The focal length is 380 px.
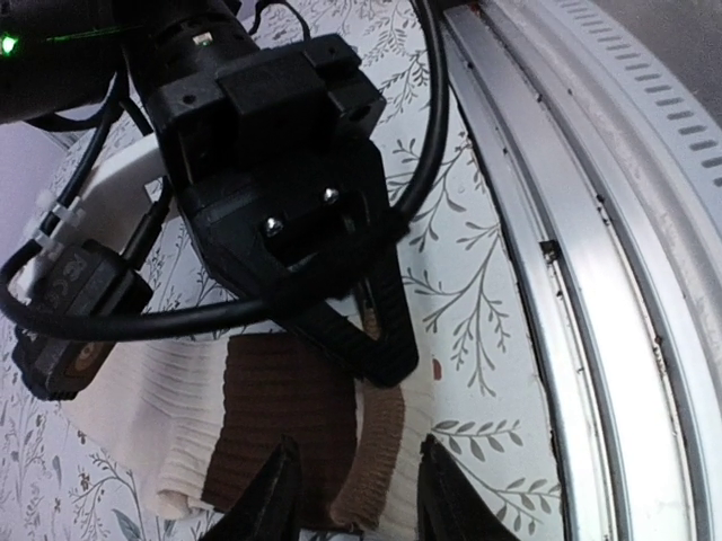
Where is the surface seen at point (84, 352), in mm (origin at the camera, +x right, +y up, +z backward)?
(-88, -28, -100)

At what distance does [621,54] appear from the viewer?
16.6 cm

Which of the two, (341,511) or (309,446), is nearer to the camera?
(341,511)

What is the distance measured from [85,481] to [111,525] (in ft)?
0.141

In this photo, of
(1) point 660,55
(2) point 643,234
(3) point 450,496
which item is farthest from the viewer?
(1) point 660,55

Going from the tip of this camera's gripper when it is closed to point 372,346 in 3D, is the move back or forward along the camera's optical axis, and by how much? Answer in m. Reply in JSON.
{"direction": "forward", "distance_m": 0.026}

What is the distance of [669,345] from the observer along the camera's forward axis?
102 mm

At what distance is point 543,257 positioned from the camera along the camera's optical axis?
13.9 cm

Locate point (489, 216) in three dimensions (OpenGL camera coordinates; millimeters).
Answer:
(56, 21, -157)

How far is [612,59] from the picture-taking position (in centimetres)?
16.7

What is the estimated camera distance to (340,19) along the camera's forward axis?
1.062 ft

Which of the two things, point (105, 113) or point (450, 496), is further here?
point (105, 113)

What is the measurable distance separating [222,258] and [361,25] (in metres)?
0.290

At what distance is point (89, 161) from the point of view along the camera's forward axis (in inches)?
3.74

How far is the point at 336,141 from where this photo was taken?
0.115 meters

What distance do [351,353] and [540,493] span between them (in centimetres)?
7.9

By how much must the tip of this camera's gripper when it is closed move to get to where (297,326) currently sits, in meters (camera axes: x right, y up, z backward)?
(-0.018, 0.034, -0.019)

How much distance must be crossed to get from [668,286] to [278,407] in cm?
15.9

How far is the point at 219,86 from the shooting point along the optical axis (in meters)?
0.088

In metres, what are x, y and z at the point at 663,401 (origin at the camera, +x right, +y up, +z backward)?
(0.103, -0.046, -0.095)

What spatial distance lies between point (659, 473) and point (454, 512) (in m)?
0.086

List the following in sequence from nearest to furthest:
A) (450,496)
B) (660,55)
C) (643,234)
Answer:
1. (450,496)
2. (643,234)
3. (660,55)

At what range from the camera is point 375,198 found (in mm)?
121

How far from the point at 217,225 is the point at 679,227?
0.552 feet

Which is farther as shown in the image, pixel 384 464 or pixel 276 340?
pixel 276 340

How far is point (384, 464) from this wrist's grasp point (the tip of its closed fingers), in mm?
25

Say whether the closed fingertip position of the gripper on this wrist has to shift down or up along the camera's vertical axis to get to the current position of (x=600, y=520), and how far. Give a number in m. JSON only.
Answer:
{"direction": "down", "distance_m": 0.030}
